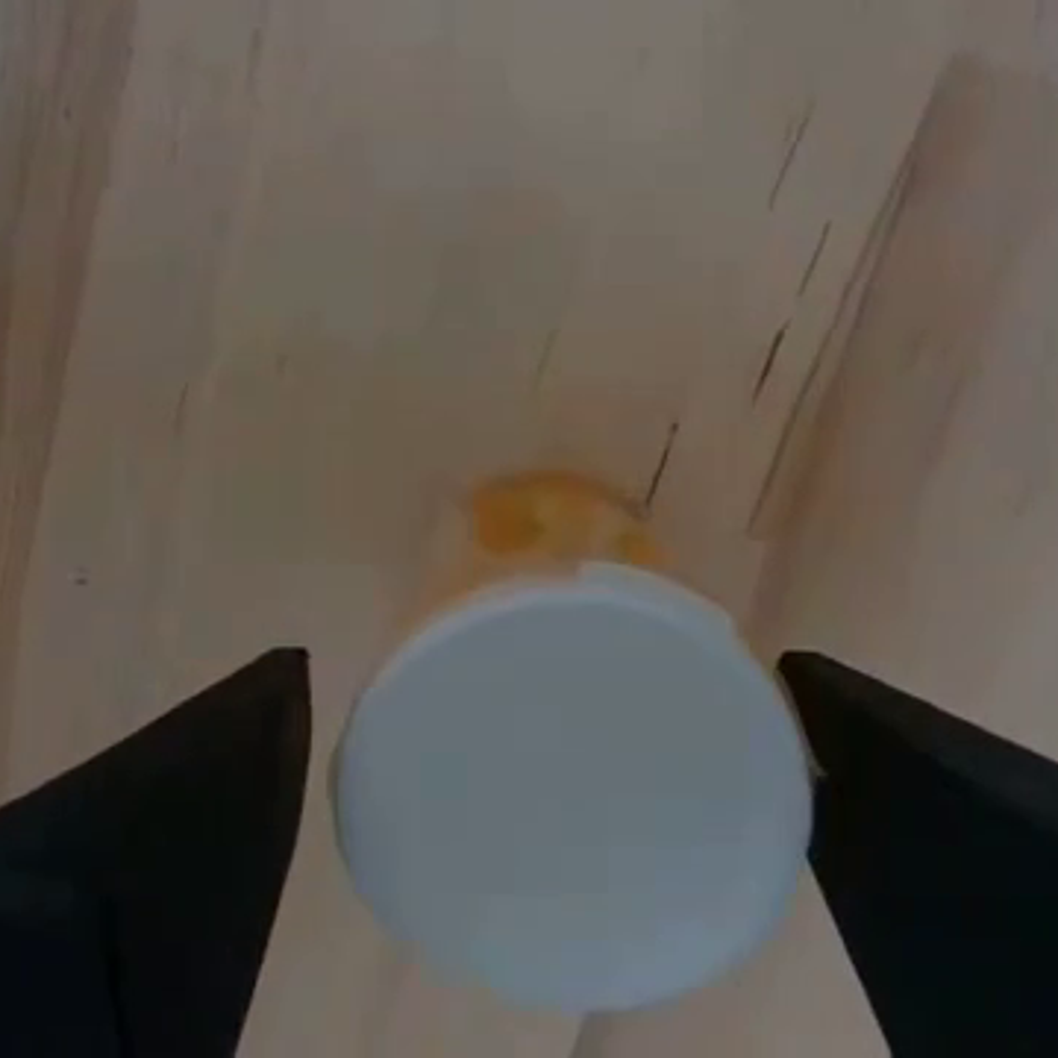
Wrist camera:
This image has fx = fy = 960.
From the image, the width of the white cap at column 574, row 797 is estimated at 4.3 centimeters.
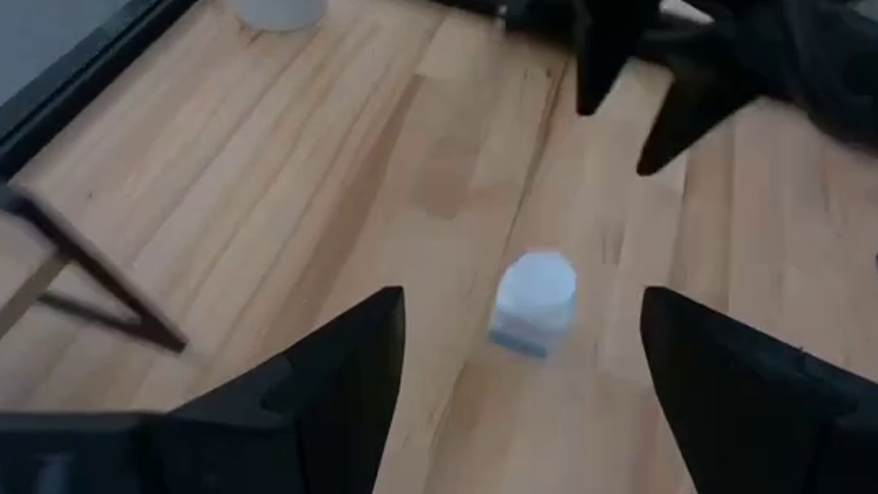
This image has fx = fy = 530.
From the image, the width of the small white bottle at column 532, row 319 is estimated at 5.0 centimeters.
